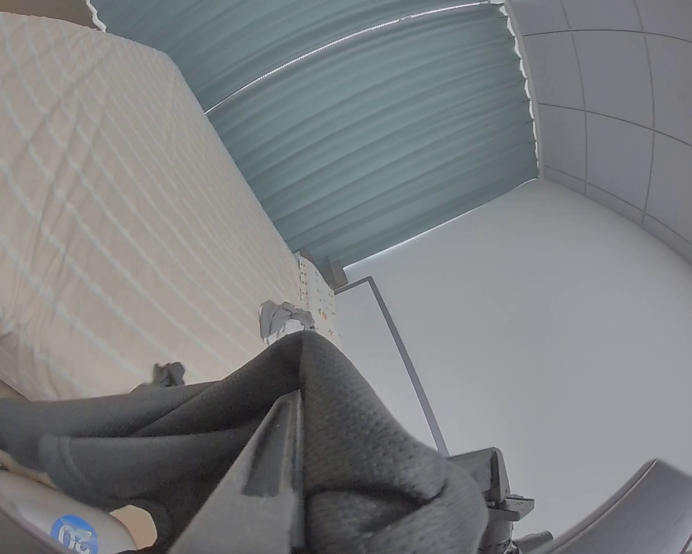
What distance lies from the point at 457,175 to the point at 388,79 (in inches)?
39.36

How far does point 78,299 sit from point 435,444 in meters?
1.351

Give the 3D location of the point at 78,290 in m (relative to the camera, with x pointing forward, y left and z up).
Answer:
(0.255, 0.410, -0.025)

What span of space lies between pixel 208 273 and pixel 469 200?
232.8 cm

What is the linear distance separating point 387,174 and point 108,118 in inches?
72.93

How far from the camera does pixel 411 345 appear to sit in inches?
58.44

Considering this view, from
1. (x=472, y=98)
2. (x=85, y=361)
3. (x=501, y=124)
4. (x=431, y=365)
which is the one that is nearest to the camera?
(x=85, y=361)

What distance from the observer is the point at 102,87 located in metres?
0.372

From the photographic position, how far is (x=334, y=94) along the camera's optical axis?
151.3 centimetres

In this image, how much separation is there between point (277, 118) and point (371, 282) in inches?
55.83

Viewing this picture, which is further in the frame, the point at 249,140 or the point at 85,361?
the point at 249,140

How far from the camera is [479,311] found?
1481 mm

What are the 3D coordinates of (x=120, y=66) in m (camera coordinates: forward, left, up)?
(0.454, 0.717, 0.709)

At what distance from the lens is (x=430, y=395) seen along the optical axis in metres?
1.212

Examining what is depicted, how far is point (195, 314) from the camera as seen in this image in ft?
1.769

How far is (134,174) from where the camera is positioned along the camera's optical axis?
46.1cm

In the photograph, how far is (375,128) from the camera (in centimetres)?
171.1

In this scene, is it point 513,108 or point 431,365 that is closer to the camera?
point 431,365

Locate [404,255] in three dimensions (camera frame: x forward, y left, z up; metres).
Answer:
(2.154, -0.505, 0.184)

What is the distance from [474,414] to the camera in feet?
3.469

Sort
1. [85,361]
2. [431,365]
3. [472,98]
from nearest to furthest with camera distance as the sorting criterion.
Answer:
[85,361] < [431,365] < [472,98]

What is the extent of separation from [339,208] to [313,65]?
109.8 centimetres

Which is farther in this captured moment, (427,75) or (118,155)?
(427,75)
